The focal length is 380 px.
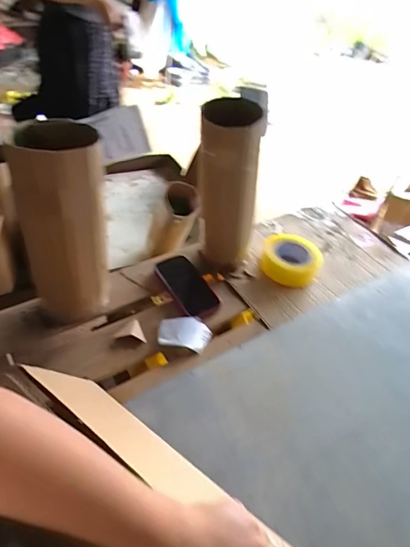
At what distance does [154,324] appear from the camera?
2.305ft

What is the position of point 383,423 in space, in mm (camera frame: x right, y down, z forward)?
(289, 243, 611)

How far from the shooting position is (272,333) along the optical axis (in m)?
0.707

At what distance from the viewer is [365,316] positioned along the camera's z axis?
75.2cm

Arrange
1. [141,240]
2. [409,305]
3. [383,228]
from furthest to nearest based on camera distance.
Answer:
[383,228] > [141,240] > [409,305]

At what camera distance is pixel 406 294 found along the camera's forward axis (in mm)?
802

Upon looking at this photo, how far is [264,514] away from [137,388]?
252 millimetres

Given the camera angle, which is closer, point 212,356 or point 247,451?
point 247,451

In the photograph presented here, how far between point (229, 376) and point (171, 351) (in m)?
0.114

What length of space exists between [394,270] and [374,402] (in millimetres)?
340

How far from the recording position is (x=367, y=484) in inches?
21.27

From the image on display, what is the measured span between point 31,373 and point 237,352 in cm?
35.0

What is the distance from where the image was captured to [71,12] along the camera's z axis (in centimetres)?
131.5

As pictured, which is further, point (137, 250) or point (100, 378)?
point (137, 250)

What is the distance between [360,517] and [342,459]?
0.075 meters

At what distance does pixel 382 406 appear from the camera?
2.064 feet

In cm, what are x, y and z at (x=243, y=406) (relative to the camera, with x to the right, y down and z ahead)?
(6.1, 21.0, 59.6)

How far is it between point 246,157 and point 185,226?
514 millimetres

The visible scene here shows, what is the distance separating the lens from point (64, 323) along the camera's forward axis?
2.237 ft

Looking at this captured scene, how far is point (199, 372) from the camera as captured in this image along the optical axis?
628mm

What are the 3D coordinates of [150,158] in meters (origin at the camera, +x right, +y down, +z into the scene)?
(-0.235, -0.498, 1.633)

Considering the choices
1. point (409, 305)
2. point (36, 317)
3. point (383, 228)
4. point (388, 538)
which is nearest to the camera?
point (388, 538)

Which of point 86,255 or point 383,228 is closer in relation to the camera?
point 86,255
